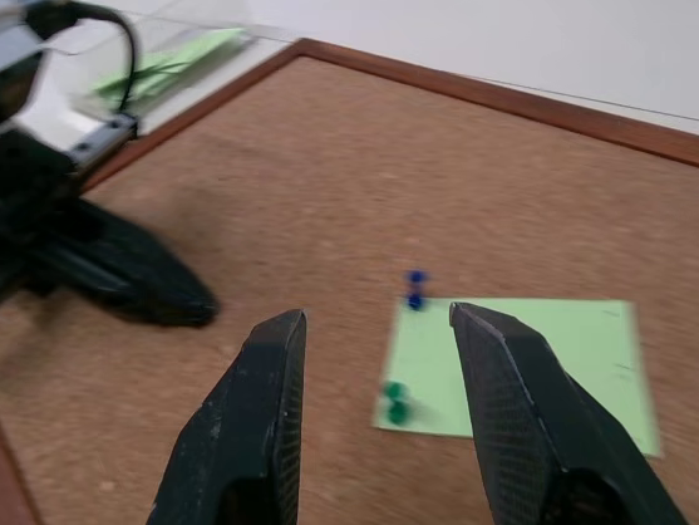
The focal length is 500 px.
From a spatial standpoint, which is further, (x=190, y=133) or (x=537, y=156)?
(x=190, y=133)

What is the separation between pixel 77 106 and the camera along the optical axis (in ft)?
1.263

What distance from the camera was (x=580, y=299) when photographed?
173 millimetres

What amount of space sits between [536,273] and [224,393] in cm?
14.5

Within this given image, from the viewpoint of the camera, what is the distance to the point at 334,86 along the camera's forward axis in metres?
0.307

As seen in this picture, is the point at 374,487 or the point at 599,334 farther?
the point at 599,334

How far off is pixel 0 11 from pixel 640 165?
0.241 m

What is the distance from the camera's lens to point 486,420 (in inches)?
3.31

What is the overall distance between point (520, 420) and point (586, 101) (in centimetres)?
24.9

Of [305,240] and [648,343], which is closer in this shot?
[648,343]

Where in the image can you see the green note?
[590, 347]

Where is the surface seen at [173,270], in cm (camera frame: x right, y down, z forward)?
(-7.0, 0.3, 19.4)

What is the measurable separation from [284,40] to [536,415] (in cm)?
38.7

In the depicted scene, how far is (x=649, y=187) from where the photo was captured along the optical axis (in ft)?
0.668

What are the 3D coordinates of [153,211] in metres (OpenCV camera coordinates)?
(-0.101, -0.026, 0.252)

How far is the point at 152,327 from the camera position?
0.647 ft

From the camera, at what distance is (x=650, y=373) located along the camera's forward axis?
151 millimetres

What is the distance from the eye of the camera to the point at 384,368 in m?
0.167
